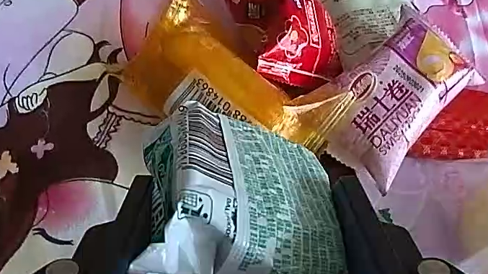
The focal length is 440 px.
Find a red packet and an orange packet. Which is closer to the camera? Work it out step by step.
Red packet: pixel (294, 35), depth ≈ 21.2 cm
Orange packet: pixel (182, 61), depth ≈ 18.9 cm
Comparison: 18.9 < 21.2
Closer to the camera: orange packet
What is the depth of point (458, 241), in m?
0.201
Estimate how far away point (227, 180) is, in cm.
10.4
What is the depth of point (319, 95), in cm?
20.3
